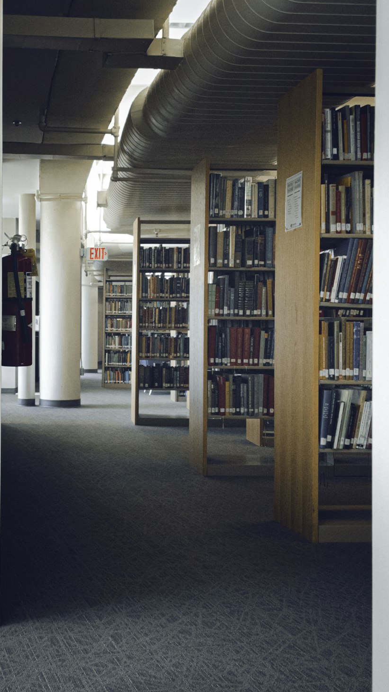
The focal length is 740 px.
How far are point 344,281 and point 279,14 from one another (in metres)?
1.46

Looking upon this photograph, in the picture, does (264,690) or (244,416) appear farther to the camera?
(244,416)

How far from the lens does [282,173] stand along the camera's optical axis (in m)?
4.49

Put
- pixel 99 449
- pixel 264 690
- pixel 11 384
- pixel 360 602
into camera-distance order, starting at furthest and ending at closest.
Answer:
pixel 11 384 > pixel 99 449 > pixel 360 602 > pixel 264 690

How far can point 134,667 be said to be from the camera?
8.25 ft

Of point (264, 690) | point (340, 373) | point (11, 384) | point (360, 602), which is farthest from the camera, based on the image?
point (11, 384)

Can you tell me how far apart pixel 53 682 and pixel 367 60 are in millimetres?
3462

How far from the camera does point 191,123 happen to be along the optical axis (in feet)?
17.9

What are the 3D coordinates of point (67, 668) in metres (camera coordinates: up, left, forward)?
(-1.07, 0.42, 2.50)

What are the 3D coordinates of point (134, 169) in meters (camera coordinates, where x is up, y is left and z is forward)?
(1.76, 0.60, 7.31)

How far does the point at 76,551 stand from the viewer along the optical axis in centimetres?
382

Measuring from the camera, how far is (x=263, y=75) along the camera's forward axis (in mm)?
4280

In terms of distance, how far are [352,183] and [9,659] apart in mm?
2949

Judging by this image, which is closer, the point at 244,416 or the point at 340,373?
the point at 340,373

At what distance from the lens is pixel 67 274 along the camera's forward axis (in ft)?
35.2

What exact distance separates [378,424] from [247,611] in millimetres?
1991

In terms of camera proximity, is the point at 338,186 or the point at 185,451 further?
the point at 185,451

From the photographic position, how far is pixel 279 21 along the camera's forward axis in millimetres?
3480

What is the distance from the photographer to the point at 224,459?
642cm

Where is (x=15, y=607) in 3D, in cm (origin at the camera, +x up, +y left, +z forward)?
(-106, 73, 305)

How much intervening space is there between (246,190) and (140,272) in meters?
3.30

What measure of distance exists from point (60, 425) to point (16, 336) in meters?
4.67

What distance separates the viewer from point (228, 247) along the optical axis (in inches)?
234
